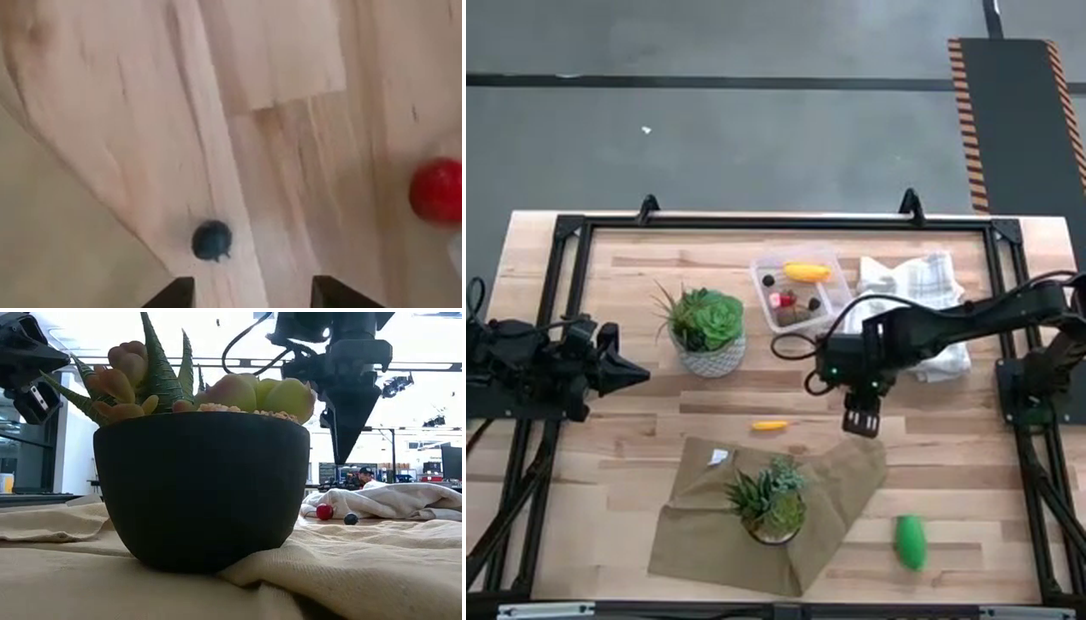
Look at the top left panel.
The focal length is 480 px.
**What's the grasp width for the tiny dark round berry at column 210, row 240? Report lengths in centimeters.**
about 1.5 cm

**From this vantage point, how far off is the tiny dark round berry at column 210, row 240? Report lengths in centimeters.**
about 17.4 cm

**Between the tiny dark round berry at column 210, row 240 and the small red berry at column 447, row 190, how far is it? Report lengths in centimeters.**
about 8.0 cm

